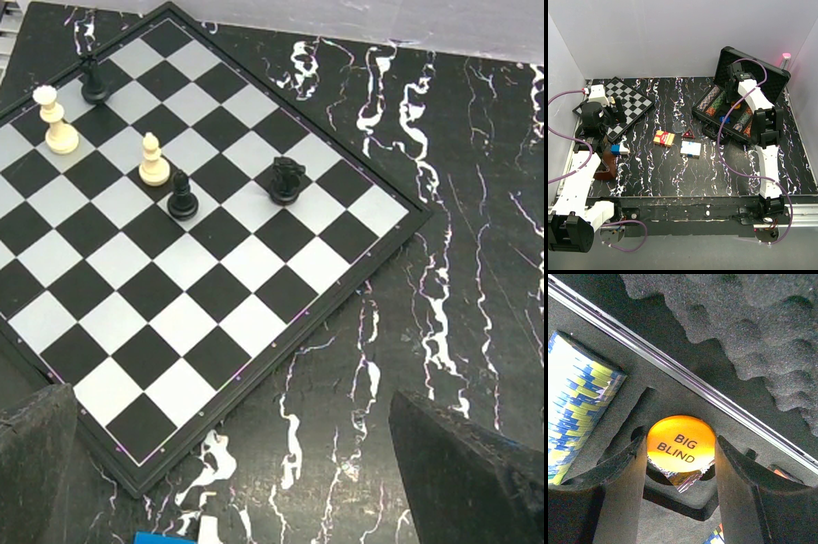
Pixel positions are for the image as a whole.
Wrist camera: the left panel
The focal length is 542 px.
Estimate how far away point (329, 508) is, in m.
0.370
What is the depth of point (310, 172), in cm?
44.0
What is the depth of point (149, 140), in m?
0.395
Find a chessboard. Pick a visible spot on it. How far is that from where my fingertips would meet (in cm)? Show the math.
Where the fingertips would meet: at (232, 401), depth: about 14.9 cm
Chessboard: at (140, 222), depth: about 41.7 cm
Forward = object depth - fingertip depth = 41.7 - 14.9 = 26.8 cm
Right of the fingertips: about -7.5 cm
Down from the fingertips: about -10.5 cm
Distance = sqrt(forward^2 + right^2 + down^2) = sqrt(26.8^2 + (-7.5)^2 + (-10.5)^2) = 29.7 cm
